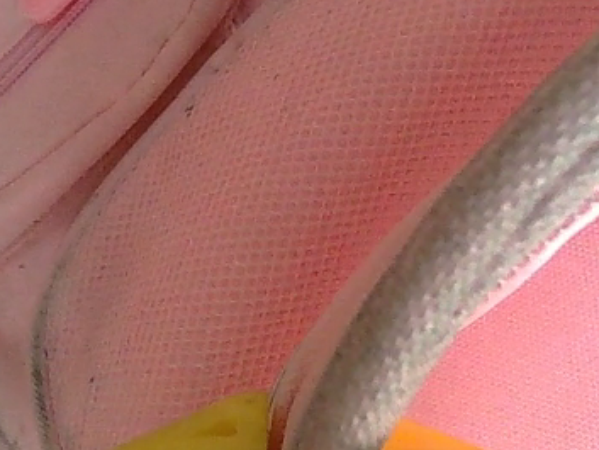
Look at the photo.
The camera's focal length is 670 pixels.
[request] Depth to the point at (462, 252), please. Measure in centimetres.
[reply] roughly 5.9 cm
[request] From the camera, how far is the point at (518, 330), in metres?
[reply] roughly 0.135 m
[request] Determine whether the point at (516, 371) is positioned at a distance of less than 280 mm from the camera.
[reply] yes
